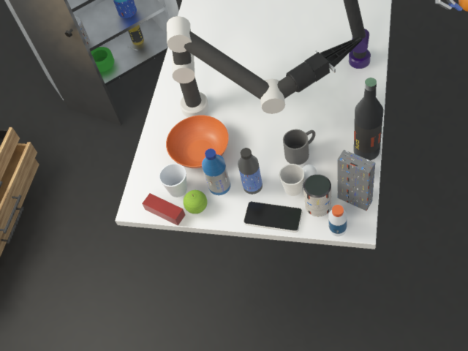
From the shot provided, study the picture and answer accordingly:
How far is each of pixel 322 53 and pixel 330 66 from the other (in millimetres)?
50

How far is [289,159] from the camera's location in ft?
6.238

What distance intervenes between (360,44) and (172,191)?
0.729 meters

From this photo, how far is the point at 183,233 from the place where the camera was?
253.8 centimetres

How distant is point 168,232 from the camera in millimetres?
2549

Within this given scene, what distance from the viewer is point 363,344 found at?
7.248 feet

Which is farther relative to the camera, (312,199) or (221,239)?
(221,239)

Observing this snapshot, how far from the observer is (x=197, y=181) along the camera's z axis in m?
1.929

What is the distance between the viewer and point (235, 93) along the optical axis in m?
2.095

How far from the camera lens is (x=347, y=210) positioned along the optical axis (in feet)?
5.932

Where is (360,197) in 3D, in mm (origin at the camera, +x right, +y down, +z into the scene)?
(340, 58, 1758)

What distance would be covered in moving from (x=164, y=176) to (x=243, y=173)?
0.248 m

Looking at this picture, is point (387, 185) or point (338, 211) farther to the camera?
point (387, 185)

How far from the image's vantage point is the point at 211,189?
73.79 inches

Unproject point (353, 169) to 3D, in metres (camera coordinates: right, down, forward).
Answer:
(0.306, -0.016, 1.667)

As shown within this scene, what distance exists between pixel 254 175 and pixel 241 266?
71.0 cm

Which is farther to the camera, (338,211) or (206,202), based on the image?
(206,202)
